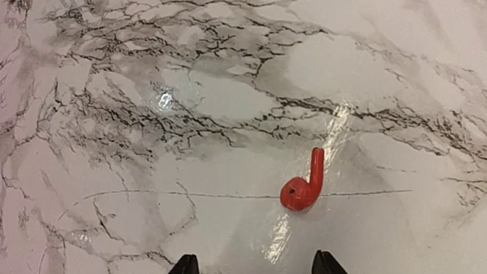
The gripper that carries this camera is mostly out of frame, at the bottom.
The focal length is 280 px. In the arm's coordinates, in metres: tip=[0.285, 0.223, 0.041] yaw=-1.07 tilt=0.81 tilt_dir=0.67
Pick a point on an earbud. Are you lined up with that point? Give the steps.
Earbud: pixel (299, 194)
Spot straight below the gripper: (268, 257)
Error right in the image ≈ 0.016 m
Error up in the image ≈ 0.029 m
Image right, in the arm's axes = (cos(yaw), sin(yaw)) = (cos(-1.07), sin(-1.07)) = (0.480, -0.877)
Image up, in the arm's axes = (-sin(yaw), cos(yaw)) = (0.877, 0.480)
Move = error right · image right + error up · image up = 0.016 · (0.480, -0.877) + 0.029 · (0.877, 0.480) = (0.033, 0.000) m
Target = tip + move = (0.285, 0.223) + (0.033, 0.000) = (0.318, 0.223) m
Distance to move = √(0.033² + 0.000²) = 0.033 m
Lined up (within 0.02 m)? 0.033 ≥ 0.02, so no
